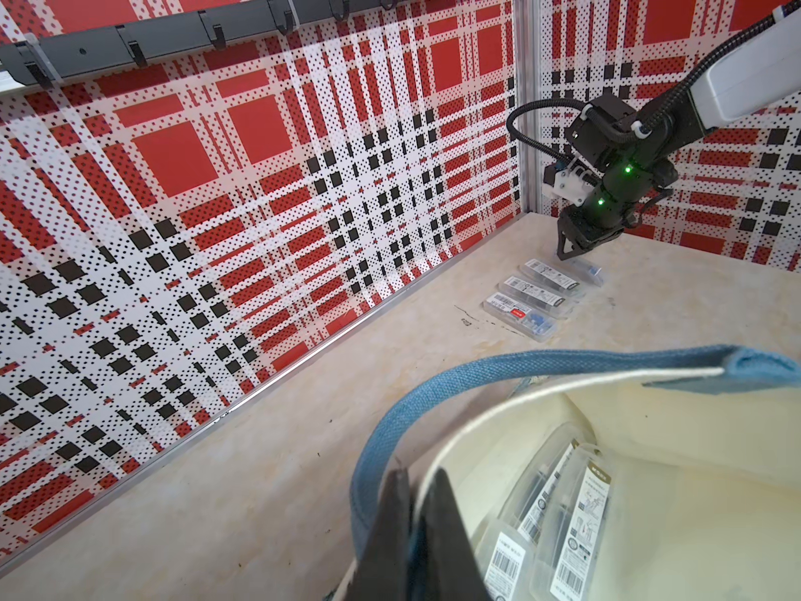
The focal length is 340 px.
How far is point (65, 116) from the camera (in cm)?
36.9
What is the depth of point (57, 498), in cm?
49.0
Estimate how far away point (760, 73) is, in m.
0.308
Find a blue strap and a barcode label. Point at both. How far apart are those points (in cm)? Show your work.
Blue strap: at (765, 370), depth ≈ 10.7 cm
Barcode label: at (551, 299), depth ≈ 56.4 cm
Gap across the image ≈ 12.0 cm
Depth gap = 56.4 - 10.7 = 45.7 cm
Straight-line distance = sqrt(gap across the image^2 + depth gap^2) = sqrt(12.0^2 + 45.7^2) = 47.2 cm
